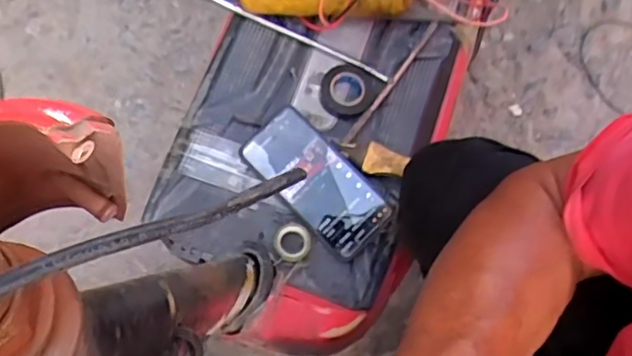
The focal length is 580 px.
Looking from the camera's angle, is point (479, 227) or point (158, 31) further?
point (158, 31)

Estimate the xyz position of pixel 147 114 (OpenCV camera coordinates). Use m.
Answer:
(-0.304, -0.114, 1.045)

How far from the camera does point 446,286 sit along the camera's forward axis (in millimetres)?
334

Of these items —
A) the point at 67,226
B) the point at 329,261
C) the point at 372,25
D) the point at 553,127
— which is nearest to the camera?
the point at 329,261

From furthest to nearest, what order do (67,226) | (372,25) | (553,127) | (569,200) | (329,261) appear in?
(553,127), (67,226), (372,25), (329,261), (569,200)

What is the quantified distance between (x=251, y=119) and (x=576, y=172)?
373 millimetres

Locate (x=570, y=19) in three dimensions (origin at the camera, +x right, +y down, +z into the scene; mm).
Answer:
(490, -305, 1119)

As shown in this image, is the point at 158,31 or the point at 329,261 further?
the point at 158,31

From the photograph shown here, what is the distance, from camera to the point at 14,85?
3.416ft

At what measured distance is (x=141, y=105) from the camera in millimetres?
1052

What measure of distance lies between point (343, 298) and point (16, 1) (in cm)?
91.9

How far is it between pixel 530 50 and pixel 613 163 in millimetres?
824

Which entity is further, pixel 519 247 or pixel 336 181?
pixel 336 181

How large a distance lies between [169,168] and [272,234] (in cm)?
13.1

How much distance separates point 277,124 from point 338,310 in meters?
0.202

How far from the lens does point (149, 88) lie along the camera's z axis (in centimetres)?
105.1

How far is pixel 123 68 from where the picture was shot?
1065mm

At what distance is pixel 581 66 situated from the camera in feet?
3.548

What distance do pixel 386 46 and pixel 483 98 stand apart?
0.454 m

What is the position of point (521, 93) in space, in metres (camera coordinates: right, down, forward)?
(0.377, -0.155, 1.069)

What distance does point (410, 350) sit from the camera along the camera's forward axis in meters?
0.303

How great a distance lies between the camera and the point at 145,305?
0.782 ft

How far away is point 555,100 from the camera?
1.052 meters
